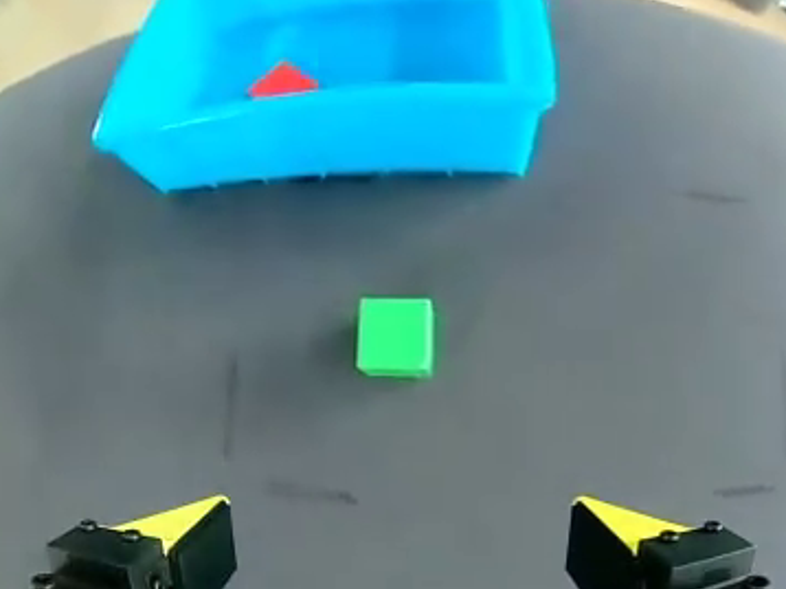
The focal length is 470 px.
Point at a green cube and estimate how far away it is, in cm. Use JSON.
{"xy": [394, 326], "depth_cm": 19.2}
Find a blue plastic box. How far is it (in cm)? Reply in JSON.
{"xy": [413, 18], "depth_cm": 25.7}
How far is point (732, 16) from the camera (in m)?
1.073
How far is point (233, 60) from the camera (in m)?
0.264
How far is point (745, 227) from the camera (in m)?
0.213
